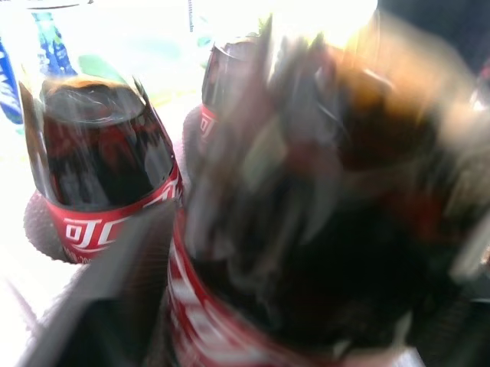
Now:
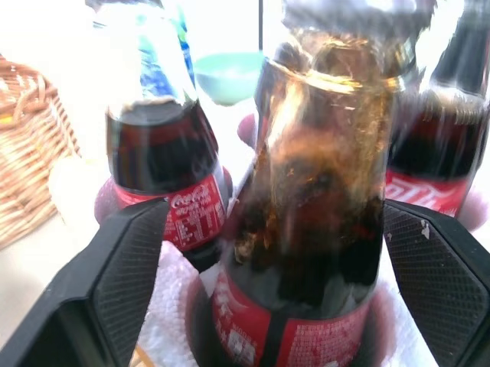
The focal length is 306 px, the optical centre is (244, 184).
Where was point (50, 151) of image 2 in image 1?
out of view
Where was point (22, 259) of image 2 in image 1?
out of view
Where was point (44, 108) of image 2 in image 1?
out of view
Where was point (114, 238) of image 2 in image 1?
on the gripper
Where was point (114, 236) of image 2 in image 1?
on the gripper
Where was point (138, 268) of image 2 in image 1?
on the gripper
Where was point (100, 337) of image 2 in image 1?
on the gripper
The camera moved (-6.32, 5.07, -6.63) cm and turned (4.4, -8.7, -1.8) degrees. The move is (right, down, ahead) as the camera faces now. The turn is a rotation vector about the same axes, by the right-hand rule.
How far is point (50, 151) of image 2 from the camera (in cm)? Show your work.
Same point in image 1: out of view, so can't triangulate
Depth by eye ≈ 26.1 cm
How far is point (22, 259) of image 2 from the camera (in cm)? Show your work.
Same point in image 1: out of view, so can't triangulate
Depth by eye ≈ 24.9 cm
